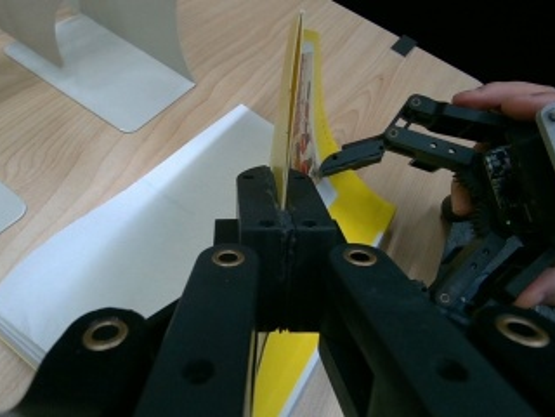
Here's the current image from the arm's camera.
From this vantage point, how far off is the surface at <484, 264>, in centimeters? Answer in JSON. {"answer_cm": 20.7}
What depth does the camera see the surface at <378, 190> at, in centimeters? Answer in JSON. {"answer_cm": 31.9}
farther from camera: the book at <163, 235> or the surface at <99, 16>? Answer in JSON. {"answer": "surface at <99, 16>"}
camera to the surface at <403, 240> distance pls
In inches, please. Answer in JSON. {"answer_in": 11.7}
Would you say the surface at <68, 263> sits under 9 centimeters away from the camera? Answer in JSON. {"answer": false}
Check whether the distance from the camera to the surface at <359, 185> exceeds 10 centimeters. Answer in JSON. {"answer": true}
